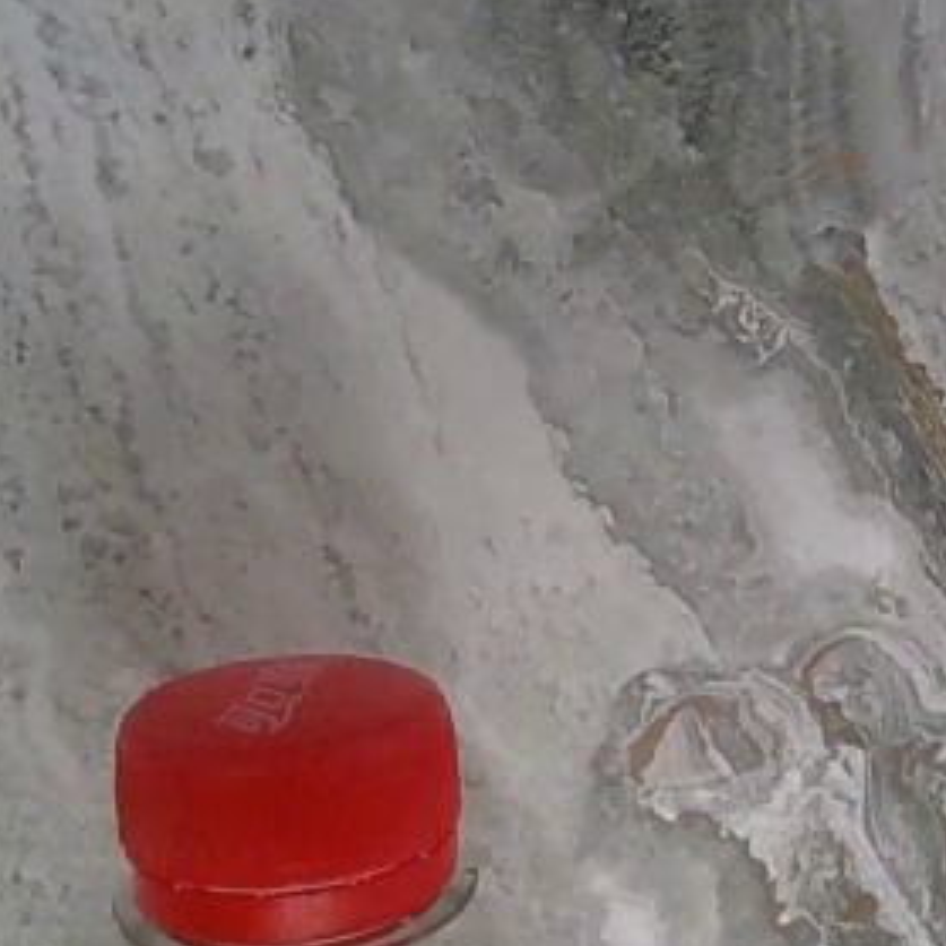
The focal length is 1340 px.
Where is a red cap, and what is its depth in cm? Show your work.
Position in the image: (289, 795)
Edges: (116, 812), (462, 812)
Size in pixels = 462 - 116 = 346 px
Real size: about 2.9 cm
Depth = focal length * real size / size in pixels = 1340 * 2.9 / 346 = 11.2 cm
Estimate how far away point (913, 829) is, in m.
0.193
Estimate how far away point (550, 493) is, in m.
0.159
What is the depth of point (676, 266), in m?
0.160
